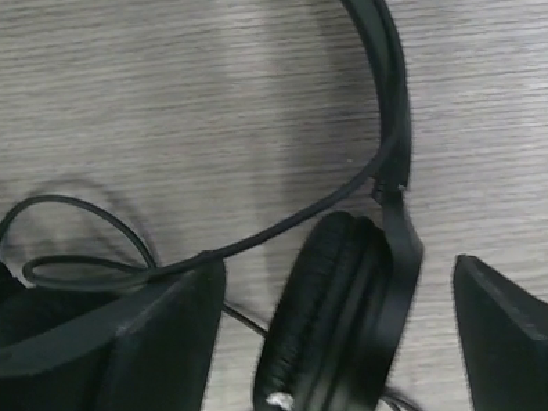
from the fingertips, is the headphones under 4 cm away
yes
